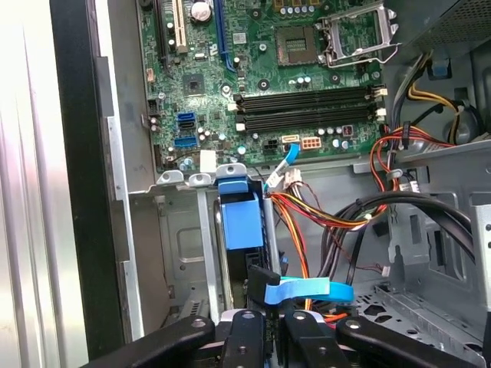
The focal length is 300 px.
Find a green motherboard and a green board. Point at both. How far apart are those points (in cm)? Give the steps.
Green motherboard: at (209, 77), depth ≈ 31.4 cm
Green board: at (248, 32), depth ≈ 31.6 cm
Offset in the image plane ≈ 6.3 cm
Depth offset = 31.6 − 31.4 = 0.2 cm
Distance = √(offset in the image plane² + depth offset²) = √(6.3² + 0.2²) = 6.3 cm
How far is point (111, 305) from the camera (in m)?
0.152
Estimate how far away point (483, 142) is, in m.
0.195
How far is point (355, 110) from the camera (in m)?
0.312
